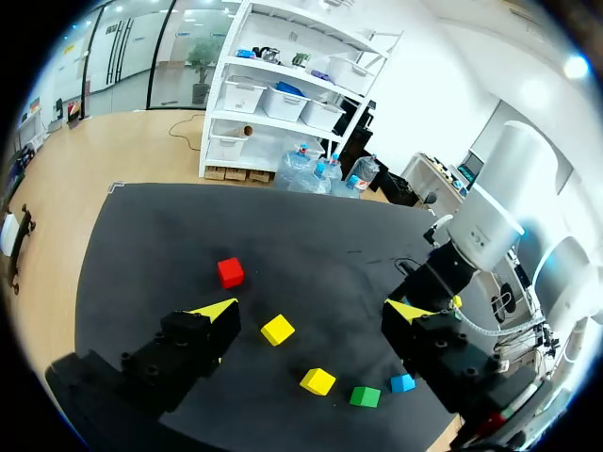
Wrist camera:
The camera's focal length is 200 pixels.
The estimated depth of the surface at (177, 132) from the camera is 1.74 meters.
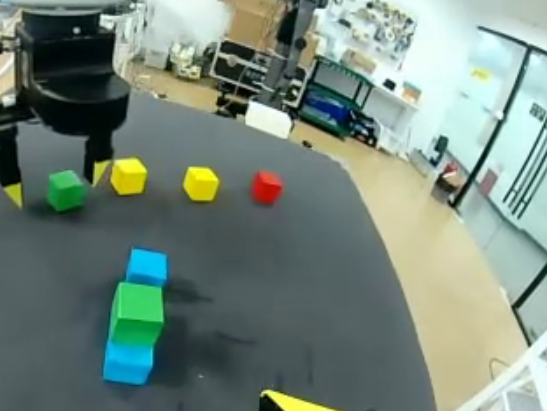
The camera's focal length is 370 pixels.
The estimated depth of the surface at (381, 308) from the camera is 0.44 meters.
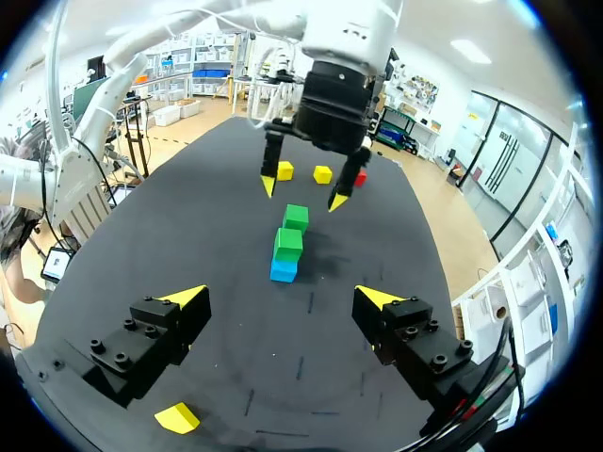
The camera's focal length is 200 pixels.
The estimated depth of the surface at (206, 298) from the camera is 0.10 meters.
